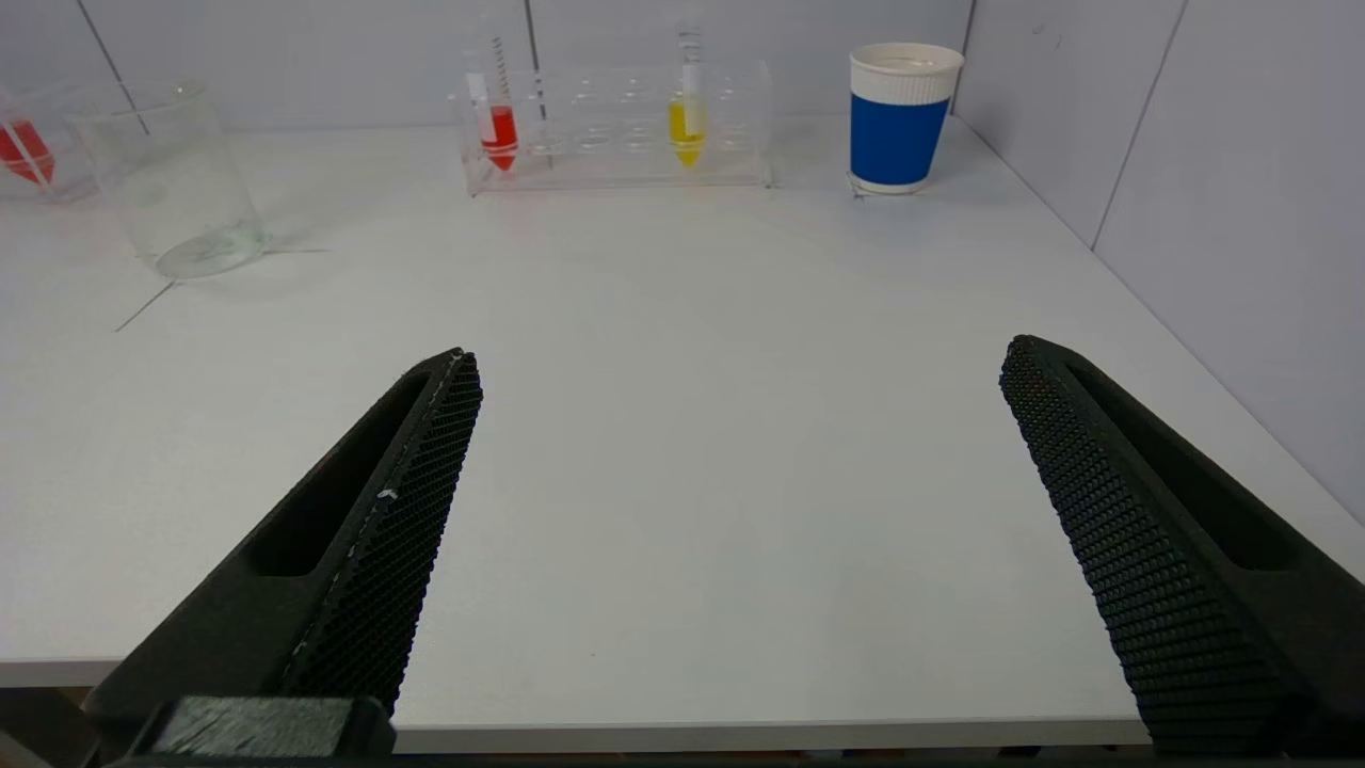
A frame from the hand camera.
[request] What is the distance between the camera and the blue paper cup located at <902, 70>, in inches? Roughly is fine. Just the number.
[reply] 18
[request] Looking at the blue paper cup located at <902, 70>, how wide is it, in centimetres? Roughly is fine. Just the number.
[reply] 6
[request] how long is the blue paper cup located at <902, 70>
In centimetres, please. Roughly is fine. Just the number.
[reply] 11
